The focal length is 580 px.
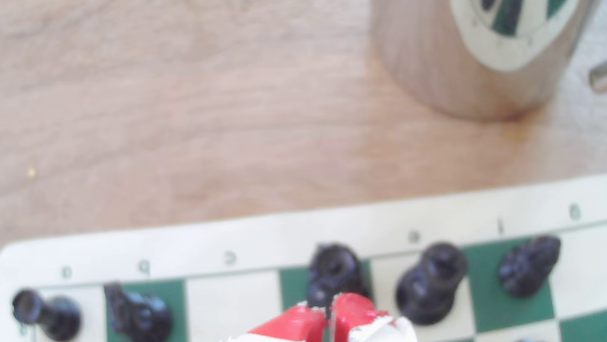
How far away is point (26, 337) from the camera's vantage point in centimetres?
22.5

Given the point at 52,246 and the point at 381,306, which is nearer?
the point at 381,306

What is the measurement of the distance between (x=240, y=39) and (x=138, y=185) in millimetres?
89

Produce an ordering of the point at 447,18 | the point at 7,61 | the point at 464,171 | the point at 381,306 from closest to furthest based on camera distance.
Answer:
the point at 447,18, the point at 381,306, the point at 464,171, the point at 7,61

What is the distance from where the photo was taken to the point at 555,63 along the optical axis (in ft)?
0.70

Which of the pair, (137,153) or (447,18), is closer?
(447,18)

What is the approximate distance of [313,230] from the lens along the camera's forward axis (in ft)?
0.77

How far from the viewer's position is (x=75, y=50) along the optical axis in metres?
0.29

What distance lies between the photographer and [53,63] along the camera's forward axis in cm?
28.5

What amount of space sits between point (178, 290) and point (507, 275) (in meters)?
0.14

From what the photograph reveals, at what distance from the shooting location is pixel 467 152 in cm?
24.5

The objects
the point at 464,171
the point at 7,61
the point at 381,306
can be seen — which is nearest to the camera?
the point at 381,306

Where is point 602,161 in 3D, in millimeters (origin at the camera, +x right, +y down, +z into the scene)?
(143, -6, 238)

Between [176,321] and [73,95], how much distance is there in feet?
0.43

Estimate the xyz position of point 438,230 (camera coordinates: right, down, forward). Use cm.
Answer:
(5.6, 2.4, 23.1)

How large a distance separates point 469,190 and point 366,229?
4.8 cm

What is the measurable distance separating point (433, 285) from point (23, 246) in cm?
18.7

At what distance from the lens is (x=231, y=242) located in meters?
0.24

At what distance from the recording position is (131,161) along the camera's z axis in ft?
0.84

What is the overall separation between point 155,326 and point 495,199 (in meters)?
0.15

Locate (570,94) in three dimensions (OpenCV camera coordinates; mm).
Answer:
(133, -39, 254)

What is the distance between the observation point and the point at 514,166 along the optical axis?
0.789ft
